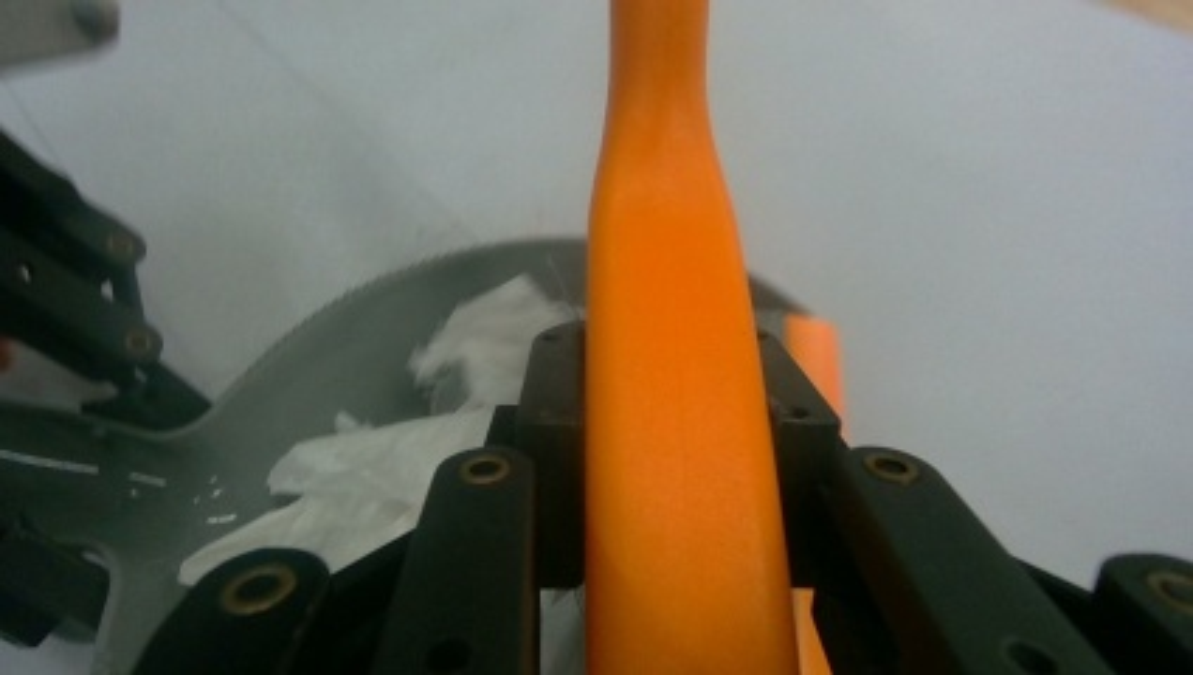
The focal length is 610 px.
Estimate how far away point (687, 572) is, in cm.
6.6
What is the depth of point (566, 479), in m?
0.078
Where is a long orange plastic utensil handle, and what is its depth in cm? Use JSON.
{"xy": [685, 555], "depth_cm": 6.7}
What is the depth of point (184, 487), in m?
0.143
